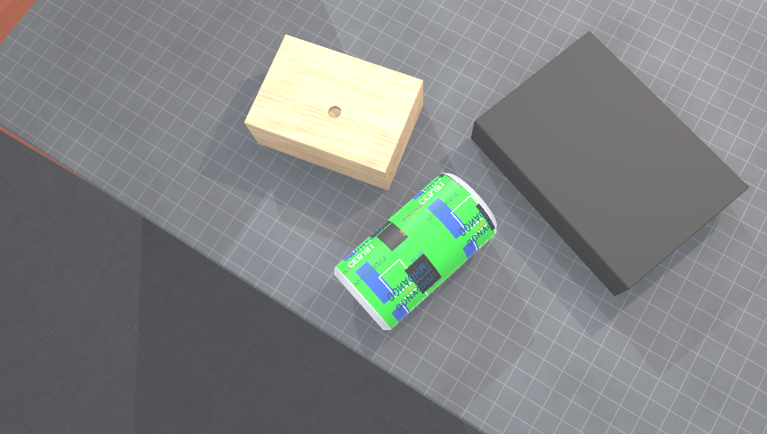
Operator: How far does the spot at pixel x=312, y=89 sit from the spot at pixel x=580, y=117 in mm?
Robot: 222
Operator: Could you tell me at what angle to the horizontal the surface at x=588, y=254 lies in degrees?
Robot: 90
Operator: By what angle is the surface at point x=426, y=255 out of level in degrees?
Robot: 23
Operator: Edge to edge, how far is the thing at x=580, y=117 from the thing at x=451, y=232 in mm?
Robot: 43
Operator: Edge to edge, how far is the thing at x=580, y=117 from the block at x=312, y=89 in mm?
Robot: 51
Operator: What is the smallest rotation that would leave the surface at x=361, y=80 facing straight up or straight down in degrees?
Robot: 0
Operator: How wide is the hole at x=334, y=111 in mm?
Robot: 11
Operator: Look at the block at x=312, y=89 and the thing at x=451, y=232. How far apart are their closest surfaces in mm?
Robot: 28
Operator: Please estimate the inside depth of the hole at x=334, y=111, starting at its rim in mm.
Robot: 5
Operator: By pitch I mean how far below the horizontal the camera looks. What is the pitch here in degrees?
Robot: 75
